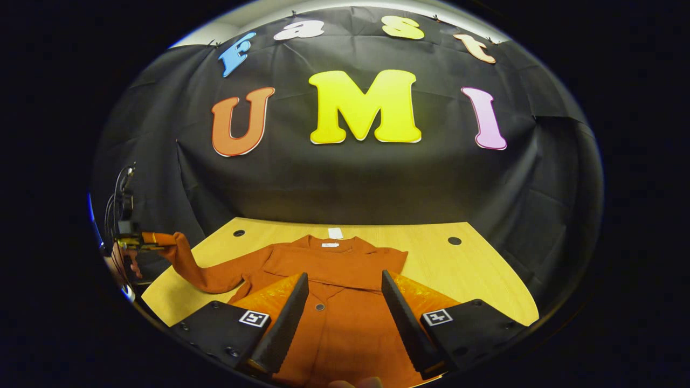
Q: If you measured straight from the surface at (250, 300) to the surface at (405, 288) with a ruler, what would you get? Roughly is fine.
A: 11 cm
Q: what depth is the surface at (455, 269) at
Roughly is fine.
A: 38 cm
Q: What depth would a depth sensor at the camera report for the surface at (250, 300)? Roughly is fine.
A: 8 cm
Q: Measure how far the surface at (402, 137) and the surface at (455, 269) are from each other. Roughly is fine.
A: 49 cm
Q: How much distance separates the camera from the surface at (405, 288)? Roughly is fine.
A: 11 cm
Q: Estimate the distance between the camera and the surface at (318, 184). Roughly is fine.
A: 60 cm
Q: Which is at a greater distance from the camera, the surface at (255, 298) or the surface at (402, 137)?
A: The surface at (402, 137)
